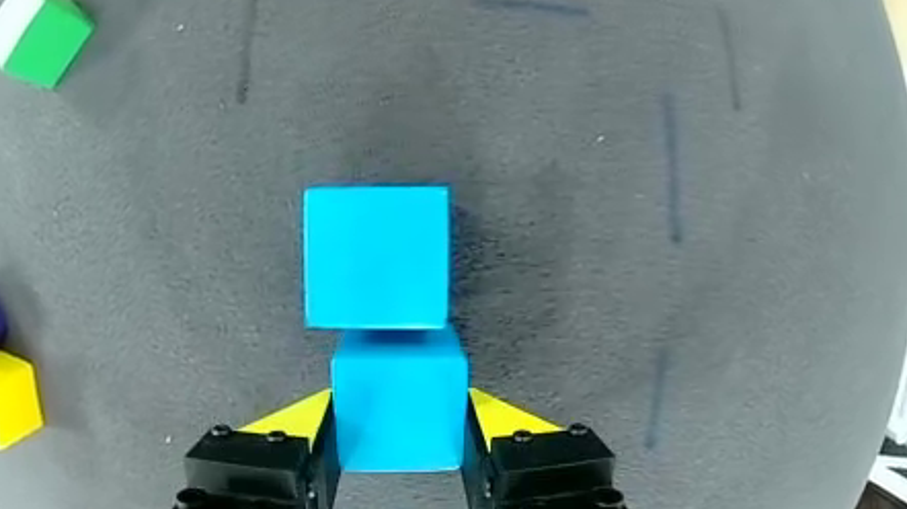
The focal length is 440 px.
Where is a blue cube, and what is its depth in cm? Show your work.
Pixel: (372, 241)
Opposite edges: (304, 258), (448, 258)
Apparent size = 448 - 304 = 144 px
True size ≈ 2.9 cm
Distance = focal length * true size / apparent size = 440 * 2.9 / 144 = 8.9 cm
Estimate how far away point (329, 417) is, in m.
0.088
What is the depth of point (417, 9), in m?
0.114
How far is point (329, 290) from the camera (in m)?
0.088
